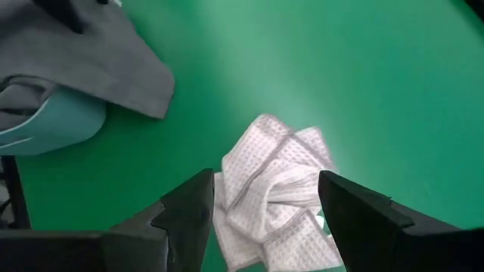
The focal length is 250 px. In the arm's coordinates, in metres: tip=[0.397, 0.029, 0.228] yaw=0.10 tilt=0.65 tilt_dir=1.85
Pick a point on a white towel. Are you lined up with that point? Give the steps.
White towel: pixel (269, 231)
Going straight down, the gripper lands at: (275, 196)
Gap right in the image ≈ -0.008 m
Gap up in the image ≈ -0.037 m
Image right, in the arm's axes = (cos(yaw), sin(yaw)) = (cos(0.10), sin(0.10)) = (0.995, 0.100)
Image up, in the arm's axes = (-sin(yaw), cos(yaw)) = (-0.100, 0.995)
Move = gap right × image right + gap up × image up = -0.008 × (0.995, 0.100) + (-0.037) × (-0.100, 0.995) = (-0.004, -0.038) m
New position = tip + move = (0.397, 0.029) + (-0.004, -0.038) = (0.393, -0.009) m
Length of the move = √((-0.004)² + (-0.038)²) = 0.038 m
Lined up (within 0.02 m)? 0.038 ≥ 0.02, so no
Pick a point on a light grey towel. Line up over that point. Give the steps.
Light grey towel: pixel (101, 61)
Going straight down, the gripper lands at: (275, 196)
Gap right in the image ≈ -0.197 m
Gap up in the image ≈ 0.153 m
Image right, in the arm's axes = (cos(yaw), sin(yaw)) = (cos(0.10), sin(0.10)) = (0.995, 0.100)
Image up, in the arm's axes = (-sin(yaw), cos(yaw)) = (-0.100, 0.995)
Move = gap right × image right + gap up × image up = -0.197 × (0.995, 0.100) + 0.153 × (-0.100, 0.995) = (-0.211, 0.133) m
New position = tip + move = (0.397, 0.029) + (-0.211, 0.133) = (0.186, 0.162) m
Length of the move = √((-0.211)² + 0.133²) = 0.249 m
Already lined up (within 0.02 m)? 0.249 ≥ 0.02, so no
